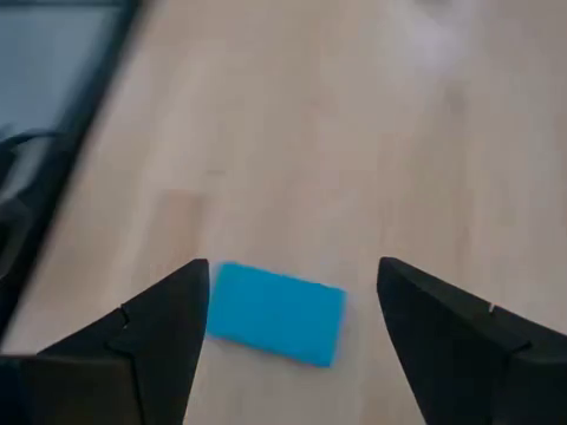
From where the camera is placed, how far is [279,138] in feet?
0.79

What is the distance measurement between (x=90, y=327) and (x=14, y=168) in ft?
0.72

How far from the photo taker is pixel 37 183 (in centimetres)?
23.1

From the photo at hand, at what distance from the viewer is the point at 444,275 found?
0.20 m

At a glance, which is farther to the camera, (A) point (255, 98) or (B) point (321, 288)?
(A) point (255, 98)

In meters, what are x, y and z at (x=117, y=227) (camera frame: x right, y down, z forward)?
(-0.099, 0.009, 0.223)

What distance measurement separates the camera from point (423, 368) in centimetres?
8.4

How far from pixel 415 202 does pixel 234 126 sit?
121 millimetres

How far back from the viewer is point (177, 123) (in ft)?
0.83

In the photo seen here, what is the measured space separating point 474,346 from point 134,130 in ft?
0.80

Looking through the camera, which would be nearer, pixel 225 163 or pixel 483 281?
pixel 483 281

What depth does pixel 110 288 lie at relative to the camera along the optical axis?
20.7 centimetres

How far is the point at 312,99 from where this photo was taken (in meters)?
0.25

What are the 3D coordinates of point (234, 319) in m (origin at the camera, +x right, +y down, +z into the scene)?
(-0.023, 0.050, 0.179)

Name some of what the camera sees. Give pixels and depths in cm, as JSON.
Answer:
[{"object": "block", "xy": [275, 313], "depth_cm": 18.0}]

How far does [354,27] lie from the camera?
0.28m

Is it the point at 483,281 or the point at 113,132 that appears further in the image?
the point at 113,132

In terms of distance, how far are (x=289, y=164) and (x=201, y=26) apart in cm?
14.8
